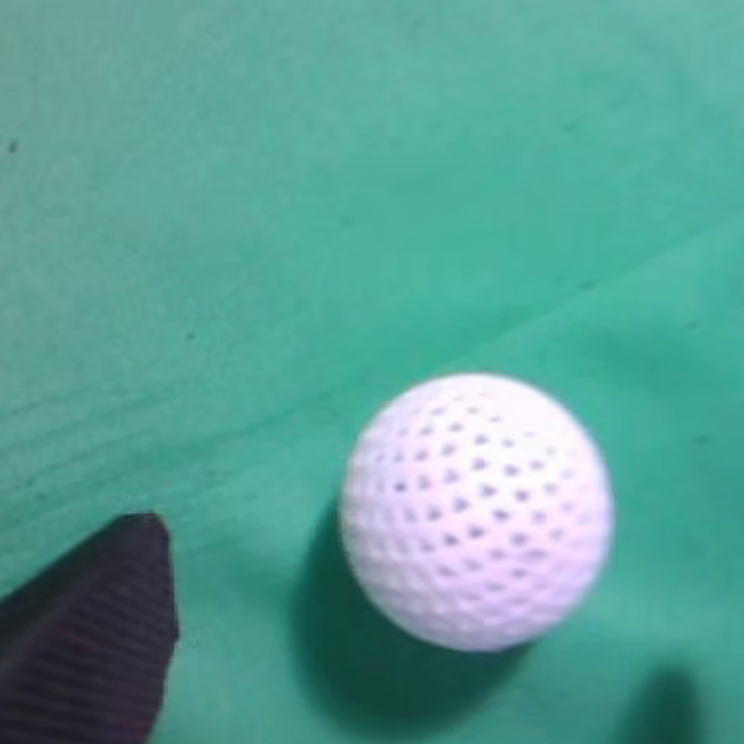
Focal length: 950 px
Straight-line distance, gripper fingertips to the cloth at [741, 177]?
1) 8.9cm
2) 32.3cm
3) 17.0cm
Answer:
1
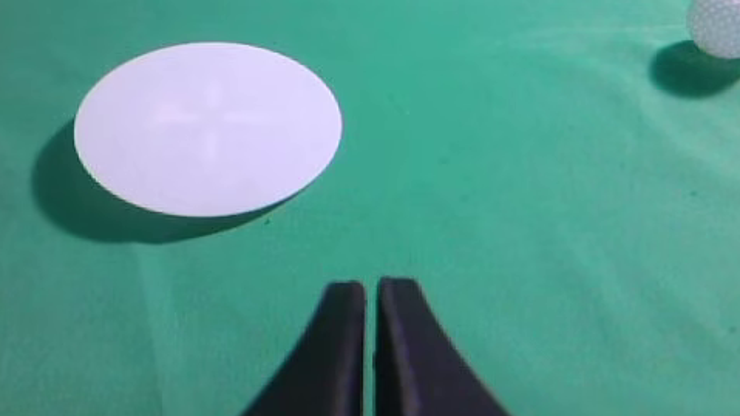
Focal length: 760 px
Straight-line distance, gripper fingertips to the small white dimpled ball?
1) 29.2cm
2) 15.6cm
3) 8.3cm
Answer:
1
